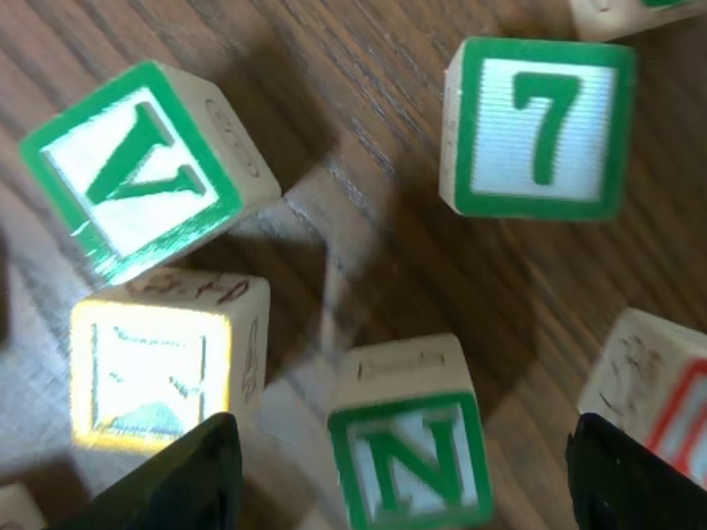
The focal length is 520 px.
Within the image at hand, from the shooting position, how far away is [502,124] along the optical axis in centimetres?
8.6

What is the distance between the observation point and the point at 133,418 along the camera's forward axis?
0.337 feet

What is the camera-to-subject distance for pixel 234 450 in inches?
3.81

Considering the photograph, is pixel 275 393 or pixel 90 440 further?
pixel 275 393

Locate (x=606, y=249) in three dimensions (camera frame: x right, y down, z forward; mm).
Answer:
(61, -4, 118)

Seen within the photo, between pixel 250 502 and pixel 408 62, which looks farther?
pixel 250 502

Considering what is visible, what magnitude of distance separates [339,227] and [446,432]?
0.053 m

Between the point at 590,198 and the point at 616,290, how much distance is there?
44 millimetres

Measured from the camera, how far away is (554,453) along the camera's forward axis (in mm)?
130

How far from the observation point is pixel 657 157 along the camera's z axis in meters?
0.112

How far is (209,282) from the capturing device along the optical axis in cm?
11.6

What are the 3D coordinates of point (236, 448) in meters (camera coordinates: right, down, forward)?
(-0.022, 0.034, 0.098)

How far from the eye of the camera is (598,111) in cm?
8.3

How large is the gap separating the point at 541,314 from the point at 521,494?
5.0 cm

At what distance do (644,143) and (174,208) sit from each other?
102mm

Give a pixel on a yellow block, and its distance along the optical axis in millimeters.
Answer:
(152,372), 100 millimeters

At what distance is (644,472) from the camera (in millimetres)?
67
